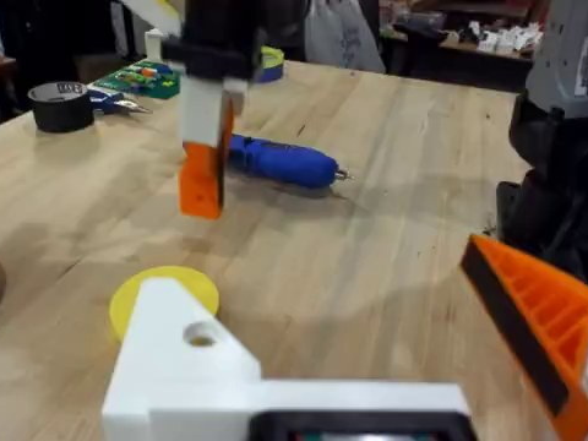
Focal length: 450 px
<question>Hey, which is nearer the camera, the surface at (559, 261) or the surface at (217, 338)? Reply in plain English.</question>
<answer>Checking the surface at (559, 261) against the surface at (217, 338), the one with less depth is the surface at (217, 338).</answer>
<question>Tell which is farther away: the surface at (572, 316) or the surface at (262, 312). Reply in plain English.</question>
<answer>Comparing the surface at (262, 312) and the surface at (572, 316), the more distant object is the surface at (262, 312).</answer>
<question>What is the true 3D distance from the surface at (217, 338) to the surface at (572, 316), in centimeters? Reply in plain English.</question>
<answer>Going straight from the surface at (217, 338) to the surface at (572, 316) covers 12.7 cm.</answer>
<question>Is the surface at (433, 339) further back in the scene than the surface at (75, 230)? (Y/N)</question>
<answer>N</answer>
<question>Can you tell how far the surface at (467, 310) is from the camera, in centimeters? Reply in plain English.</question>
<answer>In camera coordinates, the surface at (467, 310) has a depth of 40.2 cm.</answer>
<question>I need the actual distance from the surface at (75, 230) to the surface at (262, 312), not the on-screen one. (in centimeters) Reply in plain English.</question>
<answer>As the crow flies, the surface at (75, 230) to the surface at (262, 312) is 22.6 cm.</answer>
